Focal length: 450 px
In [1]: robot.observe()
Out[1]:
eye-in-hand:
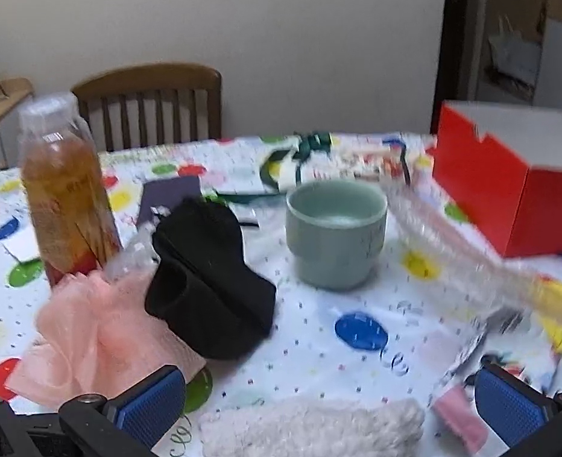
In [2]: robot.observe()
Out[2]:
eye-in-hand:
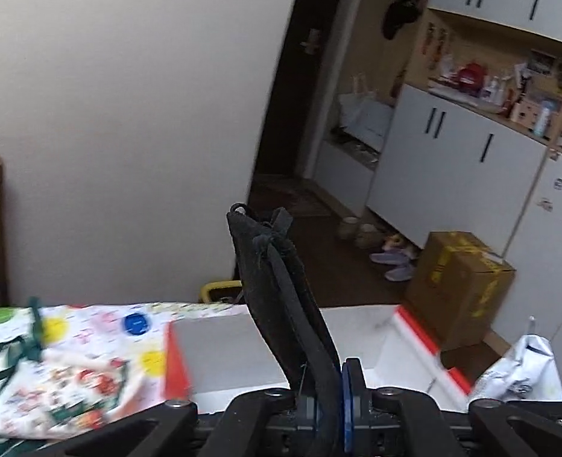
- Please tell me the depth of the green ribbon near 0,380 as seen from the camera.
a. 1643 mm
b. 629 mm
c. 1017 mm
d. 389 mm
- d. 389 mm
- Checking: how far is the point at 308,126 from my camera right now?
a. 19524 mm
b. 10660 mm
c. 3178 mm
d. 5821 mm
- c. 3178 mm
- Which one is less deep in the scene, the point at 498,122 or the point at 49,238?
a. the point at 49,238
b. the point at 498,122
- a. the point at 49,238
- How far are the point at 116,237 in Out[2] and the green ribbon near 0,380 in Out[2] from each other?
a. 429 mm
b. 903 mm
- b. 903 mm
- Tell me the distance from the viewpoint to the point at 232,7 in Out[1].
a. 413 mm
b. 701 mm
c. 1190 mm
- c. 1190 mm
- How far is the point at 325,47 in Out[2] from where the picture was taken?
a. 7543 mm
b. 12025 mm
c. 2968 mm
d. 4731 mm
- c. 2968 mm
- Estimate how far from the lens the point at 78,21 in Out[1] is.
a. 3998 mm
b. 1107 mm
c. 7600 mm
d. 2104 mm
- b. 1107 mm
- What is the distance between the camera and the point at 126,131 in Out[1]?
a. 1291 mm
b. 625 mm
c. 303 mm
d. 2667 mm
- a. 1291 mm
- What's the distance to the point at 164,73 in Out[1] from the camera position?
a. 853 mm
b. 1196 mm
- b. 1196 mm
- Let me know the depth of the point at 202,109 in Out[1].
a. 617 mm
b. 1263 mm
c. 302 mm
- b. 1263 mm
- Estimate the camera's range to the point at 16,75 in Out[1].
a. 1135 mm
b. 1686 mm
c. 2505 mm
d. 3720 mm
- a. 1135 mm
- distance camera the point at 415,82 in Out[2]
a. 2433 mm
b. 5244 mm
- a. 2433 mm
